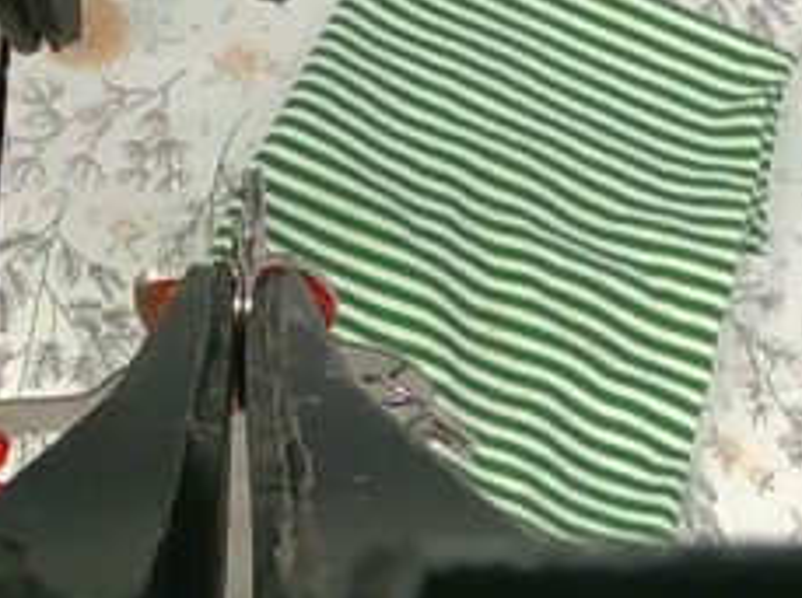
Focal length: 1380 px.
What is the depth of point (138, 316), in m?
0.51
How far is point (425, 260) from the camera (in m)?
0.53
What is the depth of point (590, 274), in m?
0.53
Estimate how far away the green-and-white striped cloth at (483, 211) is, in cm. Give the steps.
Physical size ~ 19.2 cm
Edges: (273, 119), (726, 317)
Apparent size = sqrt((726 - 273)**2 + (317 - 119)**2) = 494 px
Distance = focal length * physical size / apparent size = 1380 * 19.2 / 494 = 53.6 cm
